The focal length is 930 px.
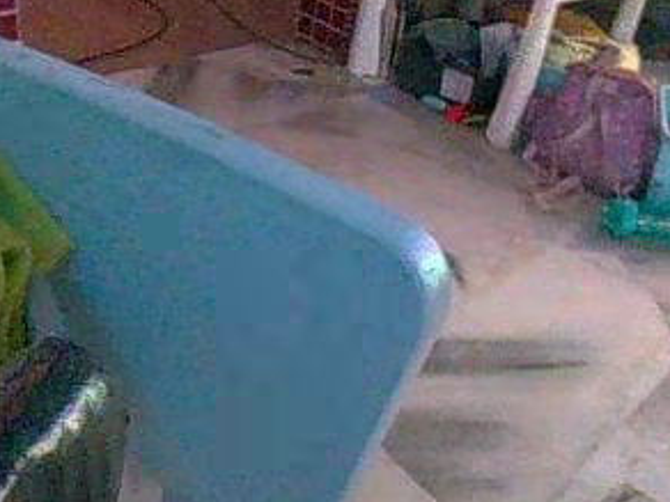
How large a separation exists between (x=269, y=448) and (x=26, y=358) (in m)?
0.34

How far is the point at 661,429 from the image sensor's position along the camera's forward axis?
1.30 metres

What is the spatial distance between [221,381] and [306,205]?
0.317 ft

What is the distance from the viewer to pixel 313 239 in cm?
39.1

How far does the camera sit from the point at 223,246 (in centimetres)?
41.1

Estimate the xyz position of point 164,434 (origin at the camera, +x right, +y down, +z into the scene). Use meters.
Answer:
(-0.084, 0.091, 0.457)

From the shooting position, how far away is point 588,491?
1173 mm

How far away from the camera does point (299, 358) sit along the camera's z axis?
406mm

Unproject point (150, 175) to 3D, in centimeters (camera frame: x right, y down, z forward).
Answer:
(-8.1, -3.2, 42.1)

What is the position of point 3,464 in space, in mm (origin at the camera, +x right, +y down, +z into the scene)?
(-26, 17, 73)

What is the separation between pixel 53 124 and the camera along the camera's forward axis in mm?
438

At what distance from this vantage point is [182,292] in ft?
1.40

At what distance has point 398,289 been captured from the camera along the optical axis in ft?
1.24

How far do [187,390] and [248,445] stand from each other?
0.130 feet

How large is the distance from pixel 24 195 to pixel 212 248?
102mm

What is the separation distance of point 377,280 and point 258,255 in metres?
0.06

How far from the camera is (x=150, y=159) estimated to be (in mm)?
420
